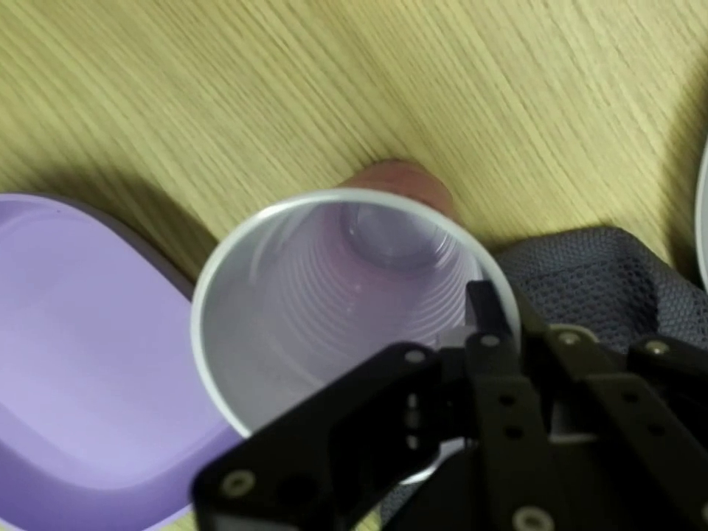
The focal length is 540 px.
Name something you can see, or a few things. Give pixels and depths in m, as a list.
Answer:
- cup (365, 288): 0.243 m

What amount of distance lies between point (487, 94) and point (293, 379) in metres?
0.150

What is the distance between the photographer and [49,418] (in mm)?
326

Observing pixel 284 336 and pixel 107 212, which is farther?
pixel 107 212

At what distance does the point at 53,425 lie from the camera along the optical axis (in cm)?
32.7

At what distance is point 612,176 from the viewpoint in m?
0.245

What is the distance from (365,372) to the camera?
116 mm

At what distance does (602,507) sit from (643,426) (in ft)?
0.055

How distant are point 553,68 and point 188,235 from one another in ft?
0.626

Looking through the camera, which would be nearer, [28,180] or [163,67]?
[163,67]

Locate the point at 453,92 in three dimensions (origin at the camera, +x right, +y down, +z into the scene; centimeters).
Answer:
(4.5, -7.8, 24.0)

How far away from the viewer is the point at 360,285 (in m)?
0.243

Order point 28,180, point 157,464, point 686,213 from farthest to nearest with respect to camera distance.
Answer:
point 157,464, point 28,180, point 686,213

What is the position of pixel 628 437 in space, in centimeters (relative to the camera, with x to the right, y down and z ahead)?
(4.5, 2.8, 8.6)

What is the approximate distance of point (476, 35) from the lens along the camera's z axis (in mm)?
230

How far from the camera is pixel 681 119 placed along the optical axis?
0.232m

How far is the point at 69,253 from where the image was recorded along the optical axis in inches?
11.09

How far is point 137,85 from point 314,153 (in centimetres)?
8.5
